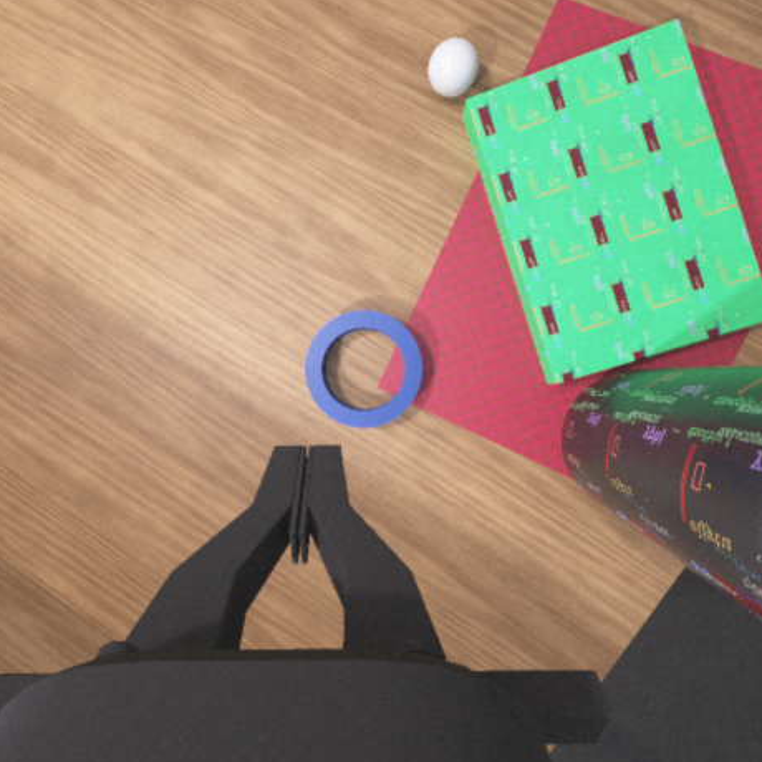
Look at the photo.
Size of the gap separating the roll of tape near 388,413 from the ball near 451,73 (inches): 7.9
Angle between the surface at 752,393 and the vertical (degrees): 0
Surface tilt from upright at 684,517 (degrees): 0
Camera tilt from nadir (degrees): 3
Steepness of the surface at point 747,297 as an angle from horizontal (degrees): 0
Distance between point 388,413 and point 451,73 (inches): 11.6
